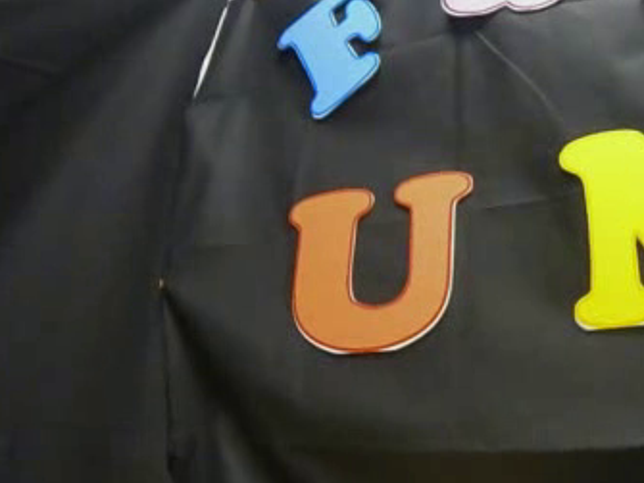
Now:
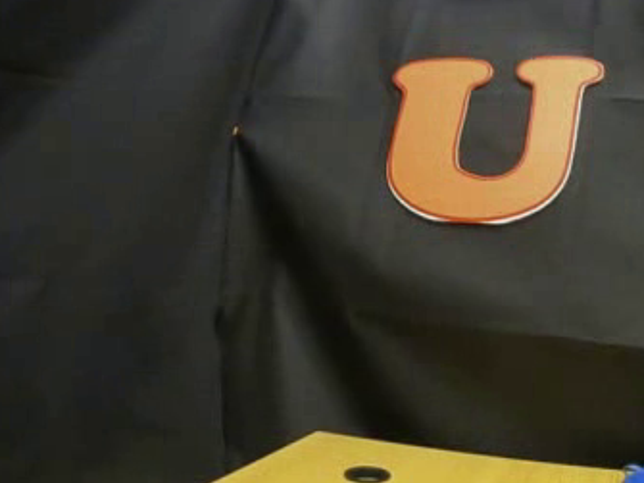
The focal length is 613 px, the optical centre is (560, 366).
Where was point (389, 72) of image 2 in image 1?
[284, 211]
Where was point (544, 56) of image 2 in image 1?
[418, 176]
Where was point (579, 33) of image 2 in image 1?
[448, 144]
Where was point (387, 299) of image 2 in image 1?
[310, 427]
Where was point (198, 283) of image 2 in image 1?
[149, 426]
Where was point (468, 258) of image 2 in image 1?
[373, 386]
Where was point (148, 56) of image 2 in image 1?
[71, 221]
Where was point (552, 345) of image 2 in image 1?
[459, 455]
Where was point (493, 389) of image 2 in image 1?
out of view
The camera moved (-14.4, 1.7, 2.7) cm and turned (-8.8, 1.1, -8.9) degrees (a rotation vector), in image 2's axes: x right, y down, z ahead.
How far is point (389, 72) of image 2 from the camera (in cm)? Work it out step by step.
Same point in image 1: (284, 211)
Lens distortion: too large to triangulate
Depth ≈ 80.4 cm
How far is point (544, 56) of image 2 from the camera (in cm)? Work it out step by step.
Same point in image 1: (418, 176)
Lens distortion: too large to triangulate
Depth ≈ 76.7 cm
